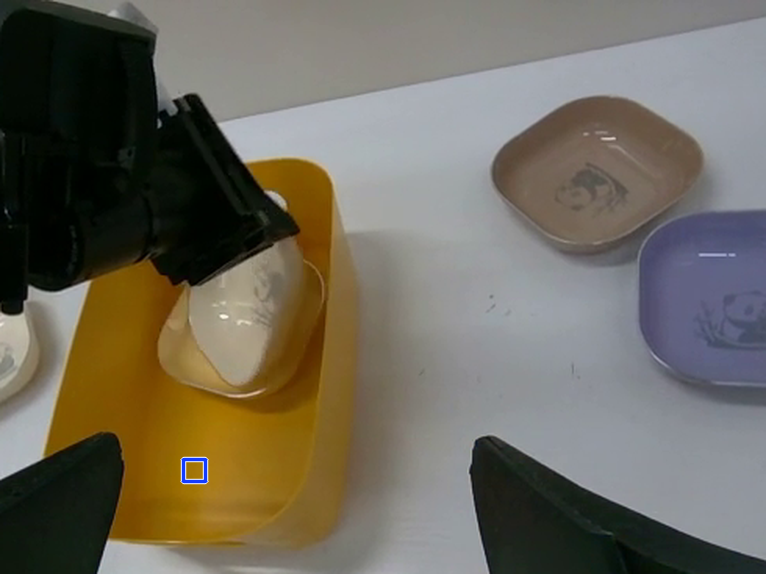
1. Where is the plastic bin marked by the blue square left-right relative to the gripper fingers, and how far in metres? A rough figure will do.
left 0.10m
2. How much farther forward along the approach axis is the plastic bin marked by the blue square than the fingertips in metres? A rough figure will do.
approx. 0.19m
